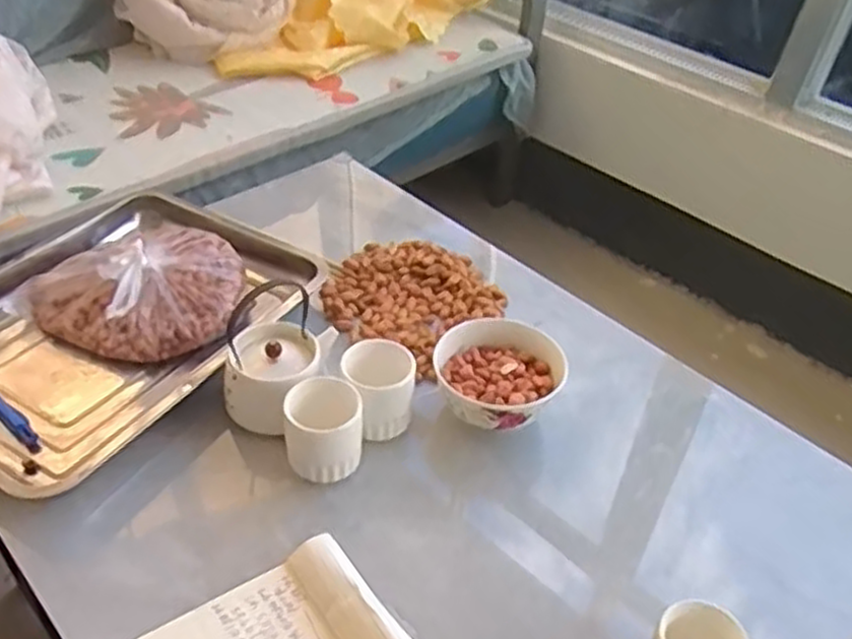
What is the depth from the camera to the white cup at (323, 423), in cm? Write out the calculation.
Opposite edges: (323, 375), (323, 483)
Actual size parallel to the image plane ~ 8.9 cm
Apparent size = 483 - 375 = 108 px
Focal length ~ 780 px
Distance = focal length * actual size / apparent size = 780 * 8.9 / 108 = 64.3 cm
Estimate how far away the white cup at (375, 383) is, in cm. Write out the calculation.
Opposite edges: (377, 338), (377, 442)
Actual size parallel to the image plane ~ 8.9 cm
Apparent size = 442 - 338 = 104 px
Distance = focal length * actual size / apparent size = 780 * 8.9 / 104 = 66.8 cm
